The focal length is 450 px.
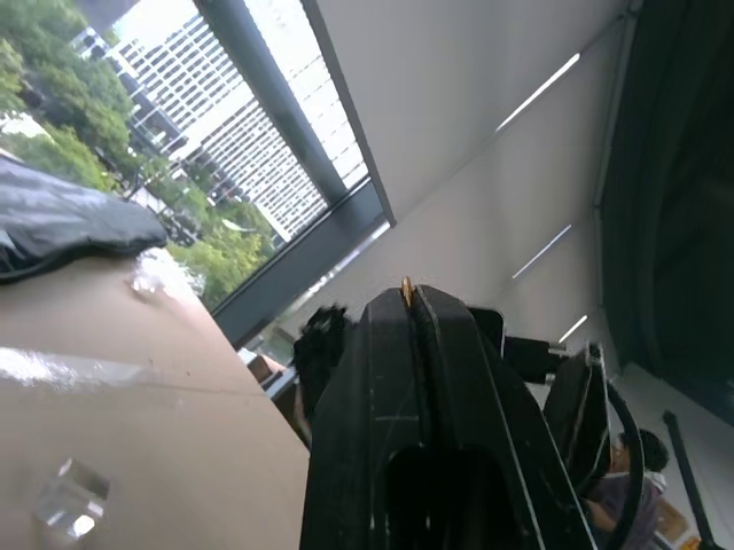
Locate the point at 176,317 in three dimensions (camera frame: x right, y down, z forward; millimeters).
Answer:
(-291, 63, 681)

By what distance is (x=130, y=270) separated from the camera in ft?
2.20

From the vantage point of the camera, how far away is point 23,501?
240mm

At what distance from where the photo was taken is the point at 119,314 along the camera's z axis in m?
0.54

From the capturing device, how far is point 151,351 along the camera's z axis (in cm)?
54.1

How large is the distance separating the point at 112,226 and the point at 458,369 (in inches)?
26.16

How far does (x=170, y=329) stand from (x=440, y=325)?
63.1cm

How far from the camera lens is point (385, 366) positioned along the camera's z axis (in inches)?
2.64

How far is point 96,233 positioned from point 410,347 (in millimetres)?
608

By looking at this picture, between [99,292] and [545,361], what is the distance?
53.4cm

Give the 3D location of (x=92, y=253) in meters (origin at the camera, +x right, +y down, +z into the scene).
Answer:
(-0.358, -0.029, 0.580)

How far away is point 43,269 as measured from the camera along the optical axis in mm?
463

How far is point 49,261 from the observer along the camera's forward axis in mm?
469

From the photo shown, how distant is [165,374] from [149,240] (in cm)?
25.8

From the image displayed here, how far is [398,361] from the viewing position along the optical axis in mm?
68

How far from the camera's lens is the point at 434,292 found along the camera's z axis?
0.302ft

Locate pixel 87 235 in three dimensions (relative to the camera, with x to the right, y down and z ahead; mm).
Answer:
(-342, -50, 546)
